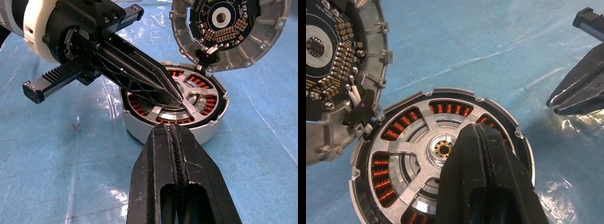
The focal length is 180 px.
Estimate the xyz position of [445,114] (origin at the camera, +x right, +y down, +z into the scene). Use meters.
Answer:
(-0.006, 0.001, 0.119)

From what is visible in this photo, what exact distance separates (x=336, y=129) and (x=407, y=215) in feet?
0.171

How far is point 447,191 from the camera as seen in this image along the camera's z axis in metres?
0.060

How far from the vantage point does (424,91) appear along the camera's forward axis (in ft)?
0.570

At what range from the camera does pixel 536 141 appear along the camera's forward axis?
144mm

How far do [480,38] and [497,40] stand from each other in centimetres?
2.1

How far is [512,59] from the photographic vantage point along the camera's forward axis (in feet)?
0.690

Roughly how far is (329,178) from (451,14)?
257mm

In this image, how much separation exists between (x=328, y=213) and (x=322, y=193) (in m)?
0.014

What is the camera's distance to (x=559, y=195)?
119 millimetres

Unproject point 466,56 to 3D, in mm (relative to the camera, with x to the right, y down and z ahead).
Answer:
(13, -66, 211)

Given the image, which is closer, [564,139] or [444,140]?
[444,140]

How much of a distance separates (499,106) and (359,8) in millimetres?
97

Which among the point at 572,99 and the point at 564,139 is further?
the point at 564,139

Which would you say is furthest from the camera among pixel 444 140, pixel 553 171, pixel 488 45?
pixel 488 45

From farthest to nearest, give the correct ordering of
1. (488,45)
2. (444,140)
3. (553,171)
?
1. (488,45)
2. (553,171)
3. (444,140)

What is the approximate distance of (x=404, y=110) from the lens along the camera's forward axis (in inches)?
4.58

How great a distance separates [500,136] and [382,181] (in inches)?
2.51

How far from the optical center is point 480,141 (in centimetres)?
7.5

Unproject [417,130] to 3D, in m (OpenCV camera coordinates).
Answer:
(-0.023, 0.010, 0.113)

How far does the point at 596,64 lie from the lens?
0.326 feet

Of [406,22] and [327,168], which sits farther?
[406,22]

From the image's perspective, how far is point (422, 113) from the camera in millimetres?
116
